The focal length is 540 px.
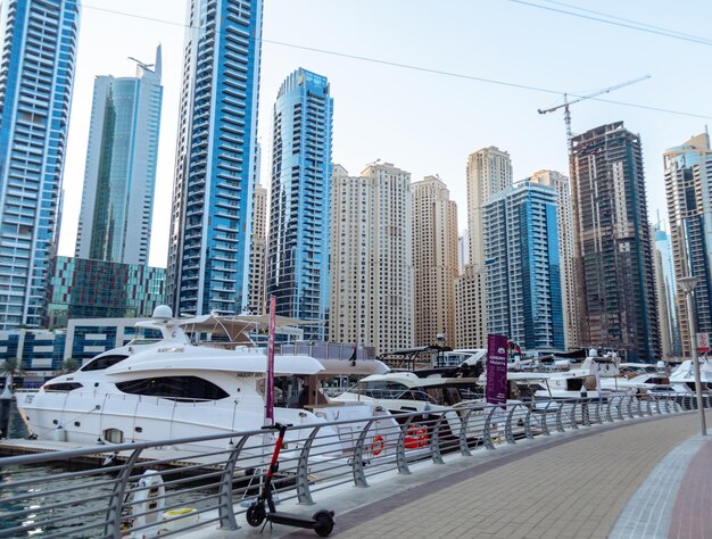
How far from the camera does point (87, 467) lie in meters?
20.4

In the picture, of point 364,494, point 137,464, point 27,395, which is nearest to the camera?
point 137,464

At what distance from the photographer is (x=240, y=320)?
22.5m

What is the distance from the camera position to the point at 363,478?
8.59 m

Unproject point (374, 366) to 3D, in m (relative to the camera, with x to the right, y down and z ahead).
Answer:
(0.74, 3.82, 21.31)

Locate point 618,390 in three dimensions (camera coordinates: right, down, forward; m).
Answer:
(18.18, 8.40, 37.66)

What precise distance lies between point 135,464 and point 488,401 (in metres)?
14.1

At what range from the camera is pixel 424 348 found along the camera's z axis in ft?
102

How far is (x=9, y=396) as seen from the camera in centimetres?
2575

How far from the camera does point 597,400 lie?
2227cm

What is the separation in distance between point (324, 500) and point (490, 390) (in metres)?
10.4

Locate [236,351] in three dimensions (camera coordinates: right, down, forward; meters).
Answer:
(-4.33, 2.98, 19.61)

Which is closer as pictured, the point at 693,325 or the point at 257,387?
the point at 693,325

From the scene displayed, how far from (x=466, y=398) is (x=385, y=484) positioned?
2082 centimetres

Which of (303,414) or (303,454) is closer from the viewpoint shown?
(303,454)

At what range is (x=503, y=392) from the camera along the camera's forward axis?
17.0 metres

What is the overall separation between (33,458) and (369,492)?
16.5 ft

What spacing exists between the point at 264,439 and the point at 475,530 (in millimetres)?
8960

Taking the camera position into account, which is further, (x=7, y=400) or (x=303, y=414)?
(x=7, y=400)

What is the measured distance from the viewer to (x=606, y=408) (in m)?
22.8

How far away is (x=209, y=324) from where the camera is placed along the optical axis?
23.7 m

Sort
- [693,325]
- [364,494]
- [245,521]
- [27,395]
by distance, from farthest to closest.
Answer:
1. [27,395]
2. [693,325]
3. [364,494]
4. [245,521]

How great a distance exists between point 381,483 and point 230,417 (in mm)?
10225
